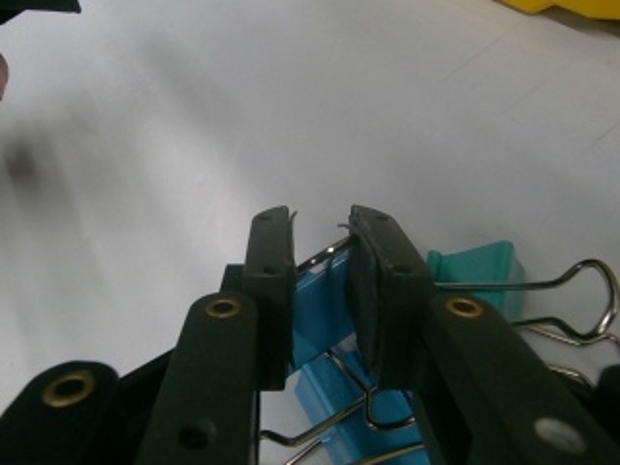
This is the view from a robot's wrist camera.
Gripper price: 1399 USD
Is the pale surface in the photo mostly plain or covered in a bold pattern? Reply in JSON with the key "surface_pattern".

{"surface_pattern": "mostly plain"}

Distance between pixel (469,276) and pixel (524,258) please
Give it in mm. Number only.

28

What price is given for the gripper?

1399 USD

Which one's nearer, pixel (524,258) or the blue binder clip at pixel (316,301)?

blue binder clip at pixel (316,301)

How far back from the lens is pixel (276,161)? Give it in mm. Number only.

178

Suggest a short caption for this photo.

Gripper over binder clips

I want to know how far pixel (186,95) is from the camera. Give it in mm. Number only.

211

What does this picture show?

A dark robotic or hand-held gripper is positioned over blue and teal binder clips with silver wire handles on a pale surface, with part of something yellow in the top right corner.

